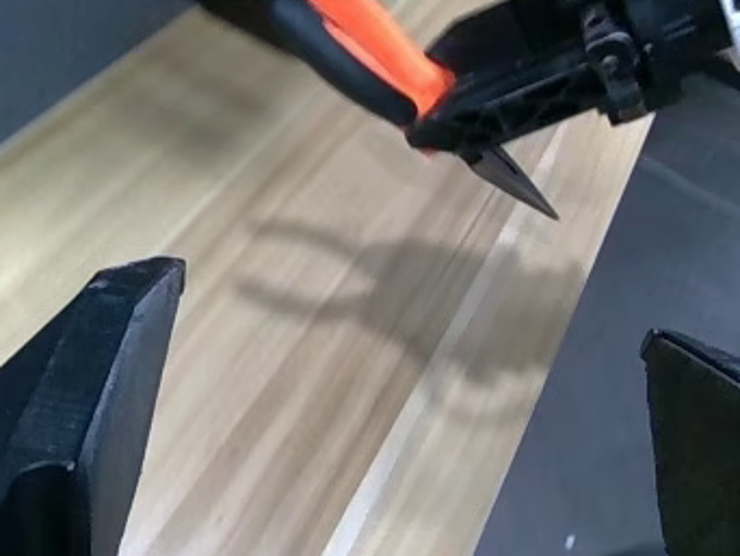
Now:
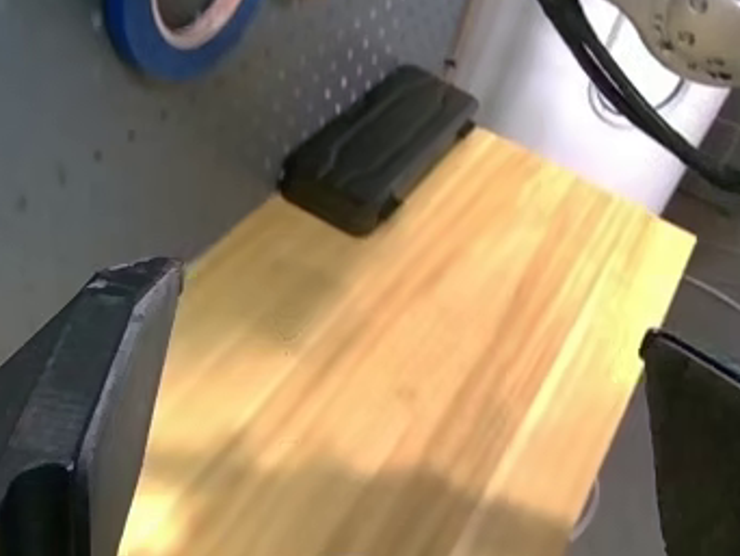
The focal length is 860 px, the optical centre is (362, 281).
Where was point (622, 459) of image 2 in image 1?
[570, 337]
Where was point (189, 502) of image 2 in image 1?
hidden
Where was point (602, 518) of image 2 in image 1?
[550, 395]
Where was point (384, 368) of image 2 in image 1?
[323, 201]
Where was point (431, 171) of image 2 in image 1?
out of view
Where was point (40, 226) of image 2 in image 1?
out of view
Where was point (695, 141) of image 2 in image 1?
out of view
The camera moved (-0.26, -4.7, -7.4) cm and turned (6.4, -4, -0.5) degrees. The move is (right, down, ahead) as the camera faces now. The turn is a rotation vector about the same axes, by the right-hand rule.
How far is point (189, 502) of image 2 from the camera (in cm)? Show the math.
Match in image 1: hidden, so can't triangulate
Estimated depth: about 45.3 cm
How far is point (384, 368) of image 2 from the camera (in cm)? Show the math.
Match in image 1: (323, 201)
Lens distortion: small
Without the rotation = (323, 201) rotated by (-6.4, 4, 0.5) degrees = (383, 297)
Disparity in y = 297 - 368 = -71 px
Pixels from centre = 297 - 281 = 16 px
Depth = (focal length * move down - pixels from centre * move ahead) / disparity = (860 * (-4.7) - 16 * (-7.4)) / (-71) = (-4042 - (-118.4)) / (-71) = -3923.6 / (-71) = 55.3 cm
